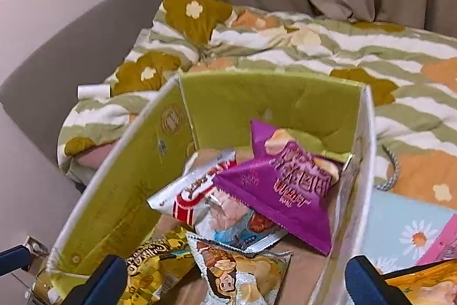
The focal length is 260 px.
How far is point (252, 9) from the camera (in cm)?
110.8
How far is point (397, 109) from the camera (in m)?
0.555
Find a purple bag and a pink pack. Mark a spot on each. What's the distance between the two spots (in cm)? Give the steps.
Purple bag: at (284, 187), depth ≈ 24.2 cm
Pink pack: at (454, 237), depth ≈ 22.0 cm
Gap in the image plane ≈ 21.9 cm
Depth gap = 24.2 - 22.0 = 2.2 cm
Distance = √(gap in the image plane² + depth gap²) = √(21.9² + 2.2²) = 22.0 cm
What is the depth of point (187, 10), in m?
0.897
